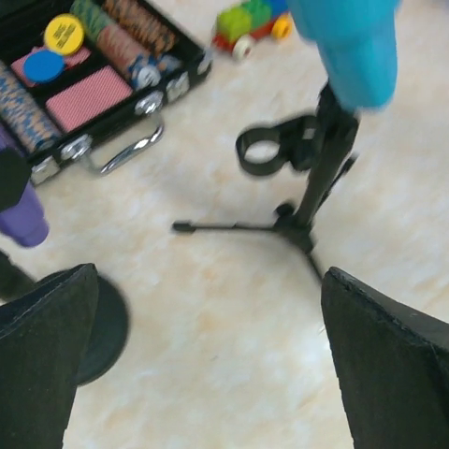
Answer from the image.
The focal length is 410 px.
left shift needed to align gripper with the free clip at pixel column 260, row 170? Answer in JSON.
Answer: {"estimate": false}
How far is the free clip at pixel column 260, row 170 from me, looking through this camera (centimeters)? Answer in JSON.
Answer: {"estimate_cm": 24.6}
